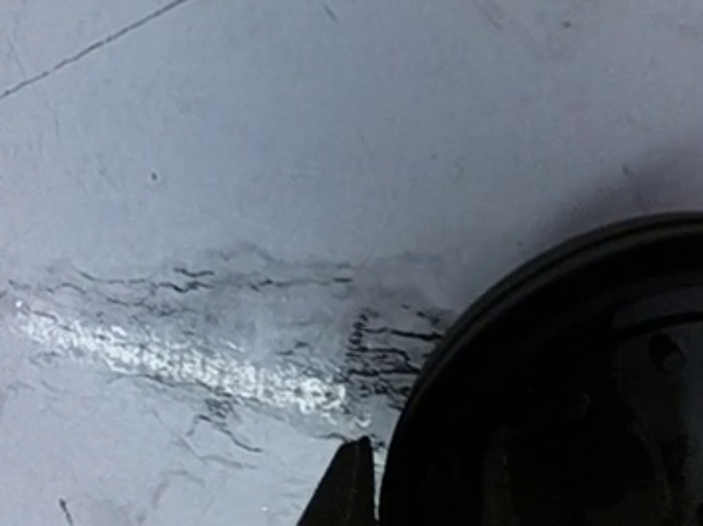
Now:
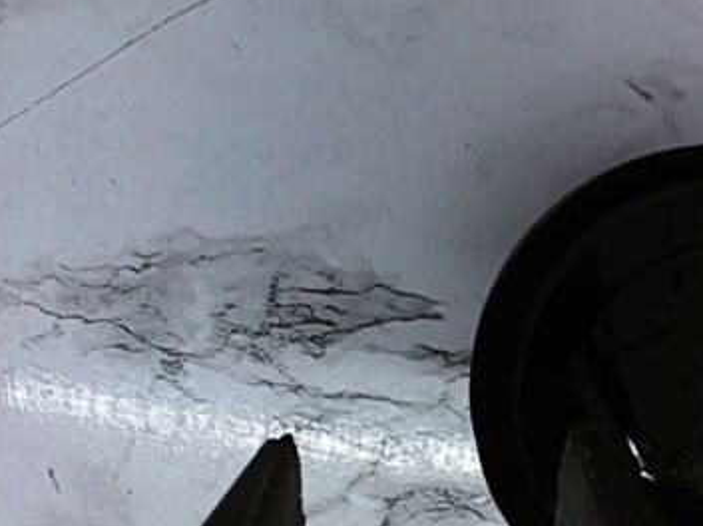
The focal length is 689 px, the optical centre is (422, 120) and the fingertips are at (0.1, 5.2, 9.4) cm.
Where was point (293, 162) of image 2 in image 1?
[399, 172]
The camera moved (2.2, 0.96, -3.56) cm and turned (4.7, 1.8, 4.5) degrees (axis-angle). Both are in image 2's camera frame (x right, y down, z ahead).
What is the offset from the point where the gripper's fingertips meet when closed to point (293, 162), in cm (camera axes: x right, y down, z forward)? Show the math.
Same point in image 1: (399, 172)
Lens distortion: small
Without the rotation = (399, 172) rotated by (-4.7, -1.8, -4.5) degrees = (383, 232)
Shift in x = 383 - 293 = 90 px
Pixels from centre = 383 - 422 = -39 px
Depth = (focal length * move right - pixels from centre * move ahead) / shift = (689 * 2.2 - (-39) * (-3.56)) / 90 = (1515.8 - 138.84) / 90 = 1376.96 / 90 = 15.3 cm
Right of the camera = (x - centre x) * depth / focal length = (293 - 422) * 15.3 / 689 = -2.9 cm
Down from the camera = (y - centre y) * depth / focal length = (162 - 120) * 15.3 / 689 = 0.9 cm
From the fingertips = (right, down, depth) - fingertips = (-2.9, 0.9, 15.3) - (0.1, 5.2, 9.4) = (-3.0, -4.3, 5.9) cm
Between the fingers? no
